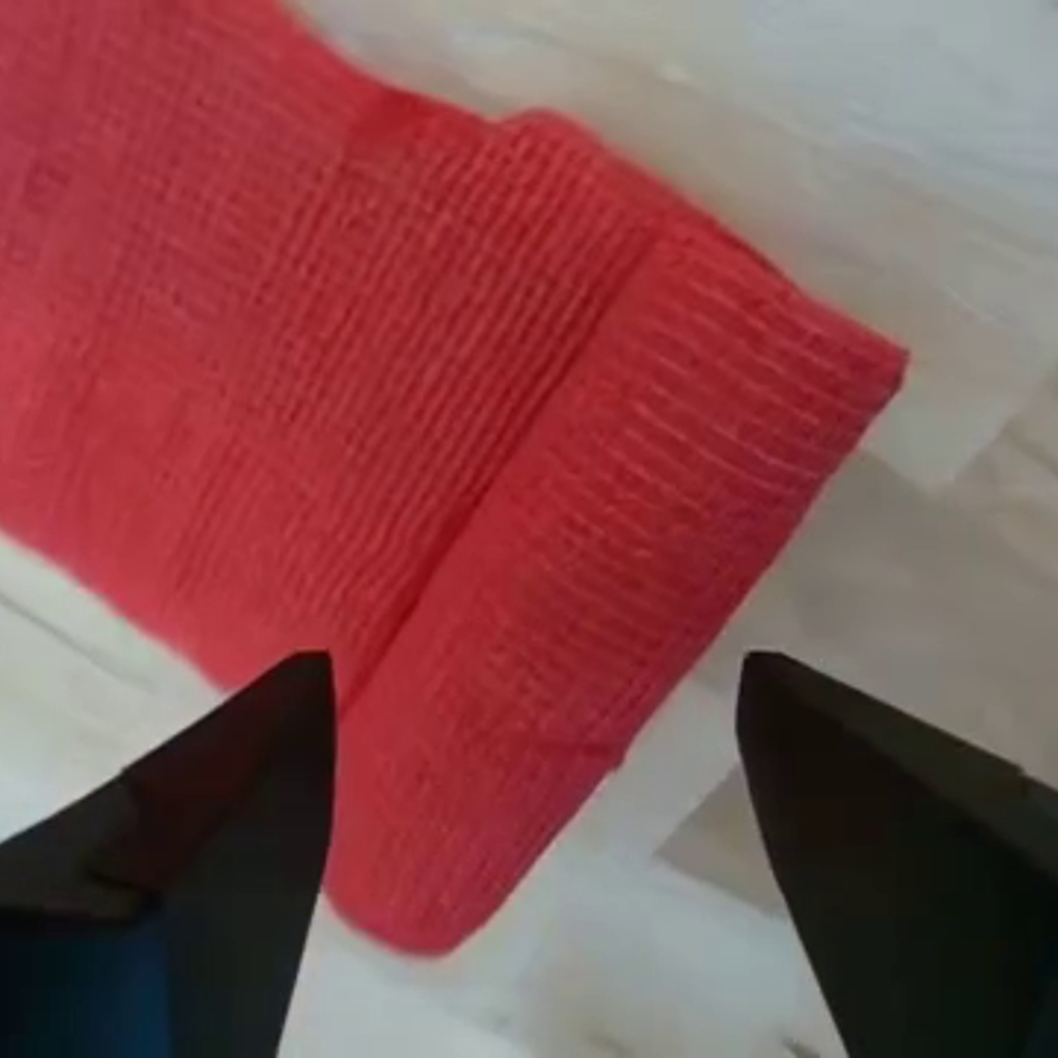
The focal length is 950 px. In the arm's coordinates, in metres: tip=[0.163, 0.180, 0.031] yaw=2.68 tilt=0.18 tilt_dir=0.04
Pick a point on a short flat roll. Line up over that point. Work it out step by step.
Short flat roll: pixel (615, 559)
Going straight down, the gripper lands at: (560, 643)
Gap right in the picture ≈ 0.006 m
Gap up in the picture ≈ 0.011 m
Picture right, in the arm's axes = (cos(yaw), sin(yaw)) = (cos(2.68), sin(2.68)) = (-0.895, 0.445)
Picture up, in the arm's axes = (-sin(yaw), cos(yaw)) = (-0.445, -0.895)
Move = gap right · picture right + gap up · picture up = 0.006 · (-0.895, 0.445) + 0.011 · (-0.445, -0.895) = (-0.010, -0.007) m
New position = tip + move = (0.163, 0.180) + (-0.010, -0.007) = (0.153, 0.173) m
Distance to move = √((-0.010)² + (-0.007)²) = 0.012 m
Lined up already (within 0.02 m)? 0.012 < 0.02, so yes
